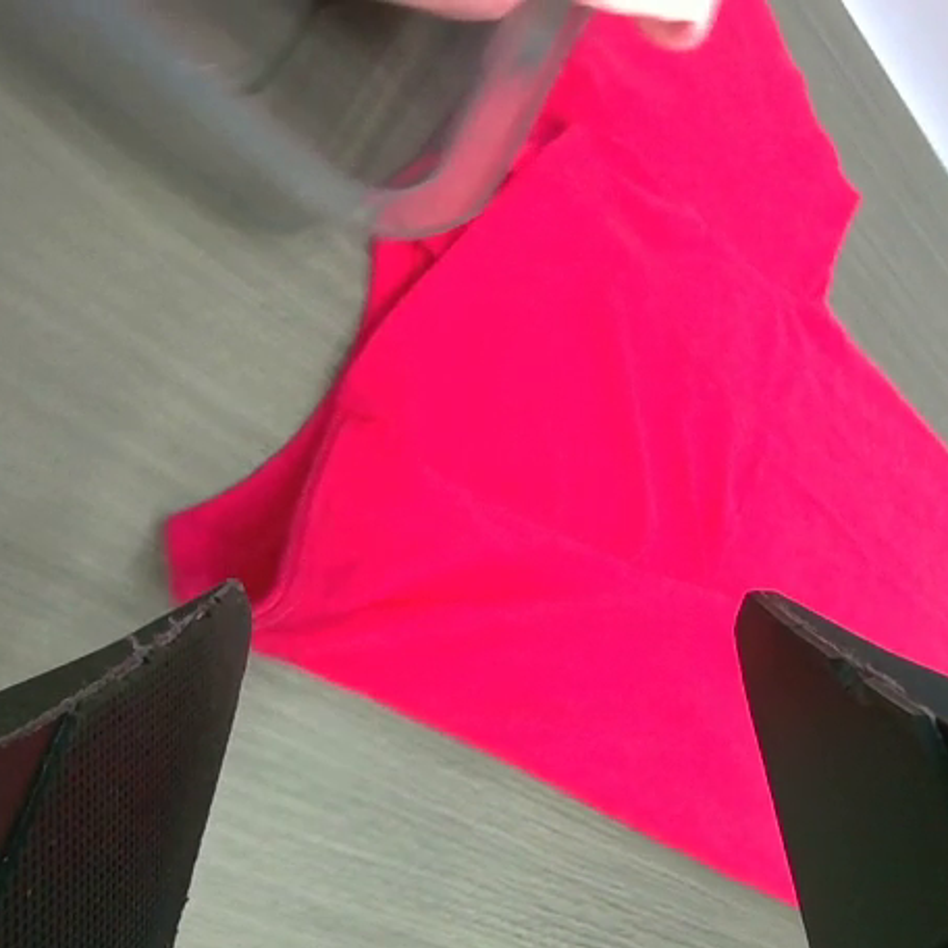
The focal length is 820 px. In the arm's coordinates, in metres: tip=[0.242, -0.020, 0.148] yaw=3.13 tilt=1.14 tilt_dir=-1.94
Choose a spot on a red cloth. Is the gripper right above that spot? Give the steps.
Red cloth: pixel (603, 425)
Going straight down, the gripper lands at: (238, 609)
Offset right in the image ≈ 0.150 m
Offset up in the image ≈ 0.080 m
Image right, in the arm's axes = (cos(yaw), sin(yaw)) = (cos(3.13), sin(3.13)) = (-1.000, 0.012)
Image up, in the arm's axes = (-sin(yaw), cos(yaw)) = (-0.012, -1.000)
Move = offset right × image right + offset up × image up = 0.150 × (-1.000, 0.012) + 0.080 × (-0.012, -1.000) = (-0.151, -0.078) m
New position = tip + move = (0.242, -0.020) + (-0.151, -0.078) = (0.091, -0.098) m
Distance to move = √((-0.151)² + (-0.078)²) = 0.170 m
Lined up (within 0.02 m)? 0.170 ≥ 0.02, so no
